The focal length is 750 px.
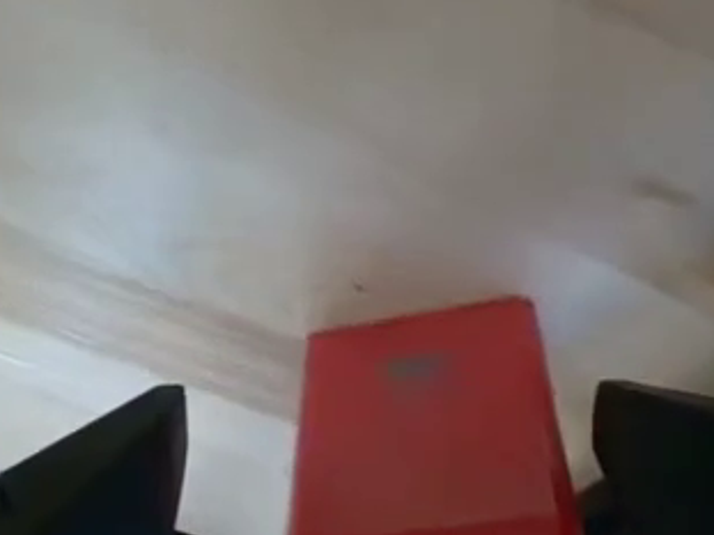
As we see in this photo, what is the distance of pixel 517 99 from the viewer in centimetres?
11.0

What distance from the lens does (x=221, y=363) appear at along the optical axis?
0.512 feet

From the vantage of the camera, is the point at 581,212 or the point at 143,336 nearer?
the point at 581,212

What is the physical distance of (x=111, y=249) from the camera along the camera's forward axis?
0.439 feet

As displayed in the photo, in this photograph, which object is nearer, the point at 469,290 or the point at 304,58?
the point at 304,58

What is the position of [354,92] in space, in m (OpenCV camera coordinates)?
(0.000, -0.025, 0.110)

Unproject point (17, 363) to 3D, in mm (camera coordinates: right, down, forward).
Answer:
(-74, 21, 159)

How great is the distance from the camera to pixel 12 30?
10.4 cm

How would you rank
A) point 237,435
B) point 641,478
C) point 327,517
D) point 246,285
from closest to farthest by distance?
point 641,478
point 327,517
point 246,285
point 237,435

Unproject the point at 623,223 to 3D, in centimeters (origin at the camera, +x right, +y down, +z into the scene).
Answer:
(4.4, -0.7, 12.5)

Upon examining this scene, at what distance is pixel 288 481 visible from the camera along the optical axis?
188 millimetres

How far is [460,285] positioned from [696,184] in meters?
0.042

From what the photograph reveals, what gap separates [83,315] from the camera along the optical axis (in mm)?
147

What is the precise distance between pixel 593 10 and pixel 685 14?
0.012m

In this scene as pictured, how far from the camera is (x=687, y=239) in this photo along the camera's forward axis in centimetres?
12.7

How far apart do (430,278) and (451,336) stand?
11 mm

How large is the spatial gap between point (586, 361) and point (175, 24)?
0.329 feet

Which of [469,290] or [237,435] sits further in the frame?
[237,435]

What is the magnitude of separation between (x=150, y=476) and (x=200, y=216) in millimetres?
52

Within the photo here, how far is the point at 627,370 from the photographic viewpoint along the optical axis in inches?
6.00

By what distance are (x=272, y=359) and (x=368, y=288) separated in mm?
30

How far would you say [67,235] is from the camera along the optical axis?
0.132 meters

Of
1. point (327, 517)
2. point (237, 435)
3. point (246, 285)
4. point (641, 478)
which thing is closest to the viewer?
point (641, 478)
